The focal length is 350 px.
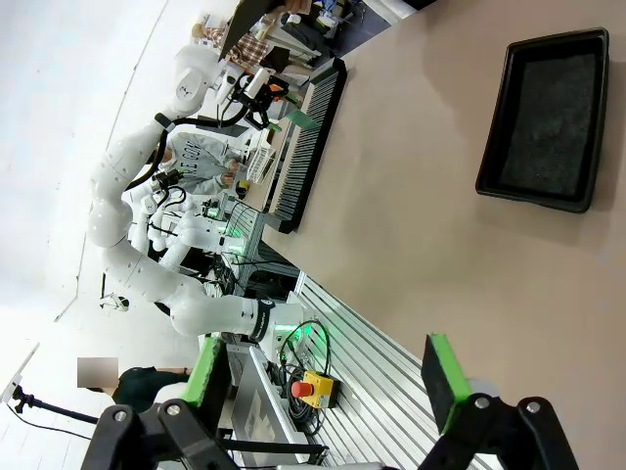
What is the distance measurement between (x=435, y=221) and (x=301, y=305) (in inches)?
28.71

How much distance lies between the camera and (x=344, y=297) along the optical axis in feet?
1.98

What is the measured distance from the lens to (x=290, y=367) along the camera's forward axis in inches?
40.18

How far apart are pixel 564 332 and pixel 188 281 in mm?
911

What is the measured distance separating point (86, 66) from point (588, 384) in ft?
19.07

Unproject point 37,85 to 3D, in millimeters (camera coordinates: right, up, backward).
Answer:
(-4107, 2332, -3668)

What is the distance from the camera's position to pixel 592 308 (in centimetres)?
22.2

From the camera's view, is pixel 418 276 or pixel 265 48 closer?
pixel 418 276

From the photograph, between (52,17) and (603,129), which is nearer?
(603,129)

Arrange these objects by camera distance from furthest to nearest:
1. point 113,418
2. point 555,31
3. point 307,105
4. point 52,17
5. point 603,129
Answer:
point 52,17 → point 307,105 → point 555,31 → point 603,129 → point 113,418

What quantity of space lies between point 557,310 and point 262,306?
0.86 m

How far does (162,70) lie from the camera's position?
442.3cm

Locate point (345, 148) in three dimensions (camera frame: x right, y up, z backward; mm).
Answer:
(68, 207, -751)

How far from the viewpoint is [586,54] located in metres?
0.24

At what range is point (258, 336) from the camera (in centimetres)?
101.9

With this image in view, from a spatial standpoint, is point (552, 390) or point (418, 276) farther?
point (418, 276)

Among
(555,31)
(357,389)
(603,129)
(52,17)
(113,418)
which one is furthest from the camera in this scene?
(52,17)

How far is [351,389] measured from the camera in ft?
2.46

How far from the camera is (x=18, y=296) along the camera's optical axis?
3779 millimetres

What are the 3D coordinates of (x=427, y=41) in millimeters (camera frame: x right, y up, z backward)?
(205, 364, -543)

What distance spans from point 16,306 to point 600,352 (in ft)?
18.06

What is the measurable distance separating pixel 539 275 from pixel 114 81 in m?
5.55

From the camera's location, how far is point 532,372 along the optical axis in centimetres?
25.9
